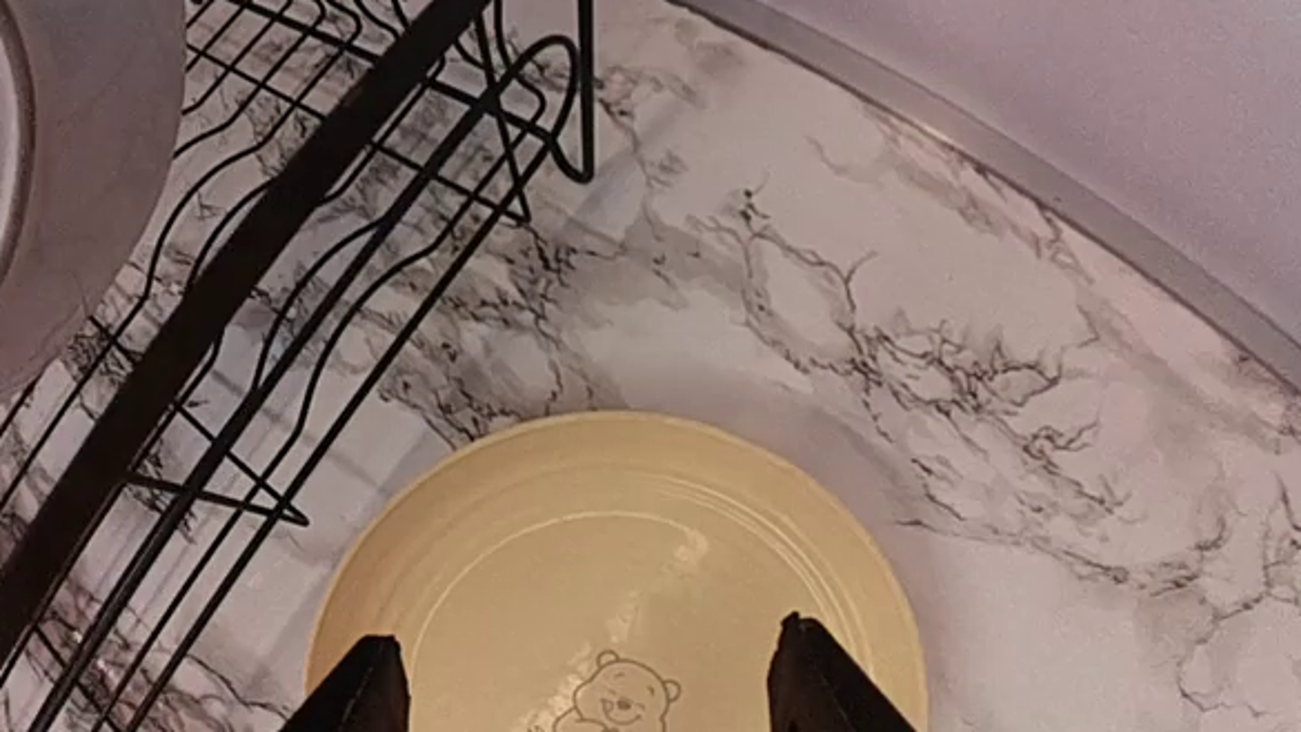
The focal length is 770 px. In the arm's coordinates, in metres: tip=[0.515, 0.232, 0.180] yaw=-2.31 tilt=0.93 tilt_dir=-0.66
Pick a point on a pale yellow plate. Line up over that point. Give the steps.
Pale yellow plate: at (586, 581)
Where the gripper would land: (629, 648)
Error right in the picture: about -0.014 m
Error up in the picture: about 0.023 m
Picture right, in the arm's axes = (cos(yaw), sin(yaw)) = (cos(-2.31), sin(-2.31)) = (-0.674, -0.739)
Picture up, in the arm's axes = (-sin(yaw), cos(yaw)) = (0.739, -0.674)
Move = error right * picture right + error up * picture up = -0.014 * (-0.674, -0.739) + 0.023 * (0.739, -0.674) = (0.026, -0.005) m
Goal = tip + move = (0.515, 0.232) + (0.026, -0.005) = (0.541, 0.227) m
Distance to move = sqrt(0.026^2 + (-0.005)^2) = 0.026 m
Lined up before moving (within 0.02 m)? 0.026 >= 0.02, so no
